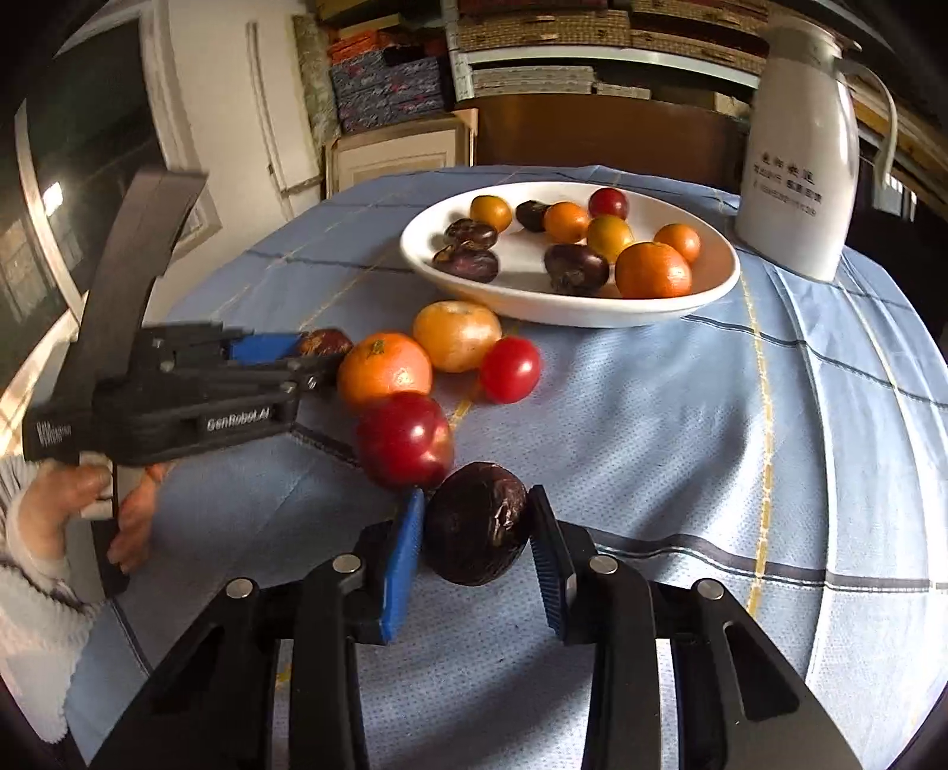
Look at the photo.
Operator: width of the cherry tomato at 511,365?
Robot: 28 mm
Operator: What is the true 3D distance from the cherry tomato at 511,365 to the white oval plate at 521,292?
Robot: 37 mm
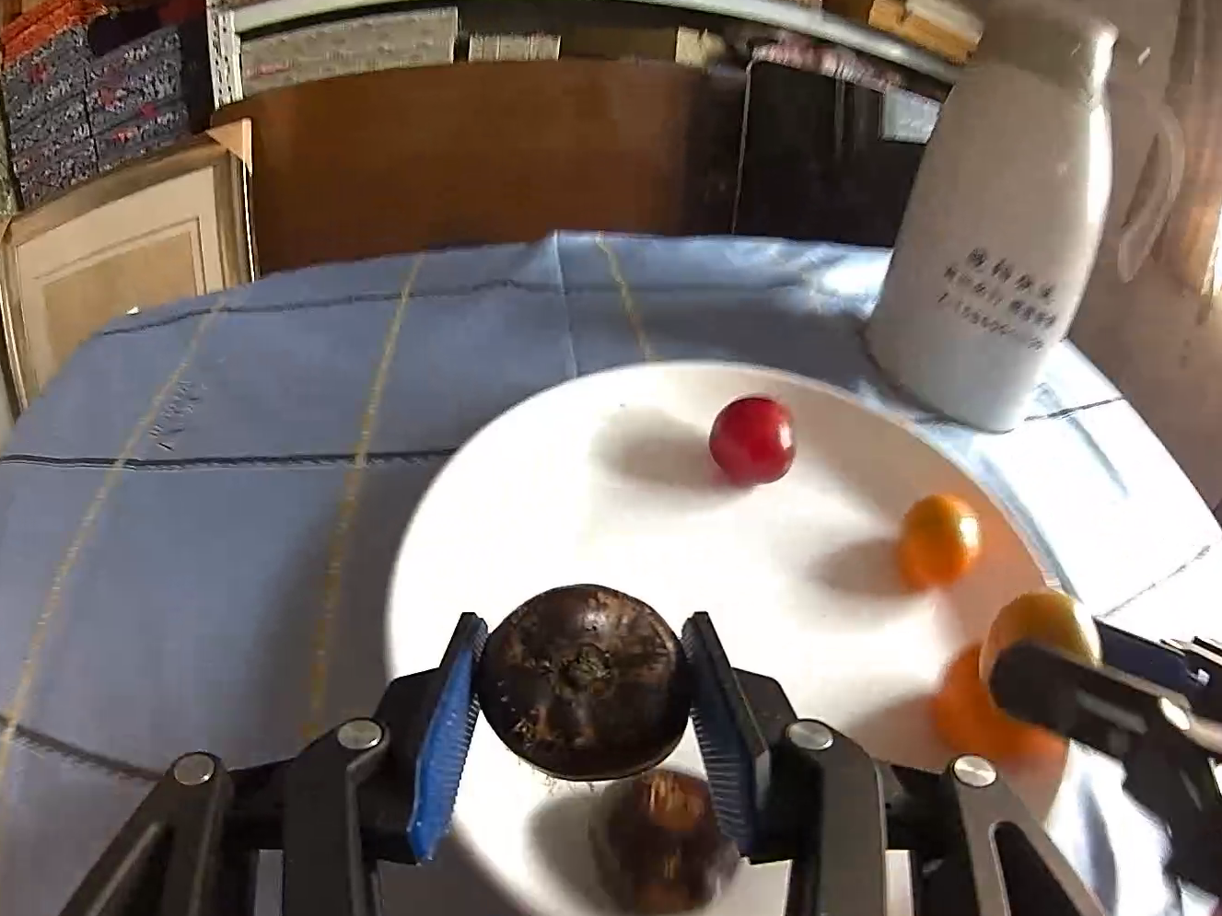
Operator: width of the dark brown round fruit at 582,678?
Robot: 39 mm
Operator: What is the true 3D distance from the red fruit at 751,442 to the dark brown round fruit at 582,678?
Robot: 157 mm
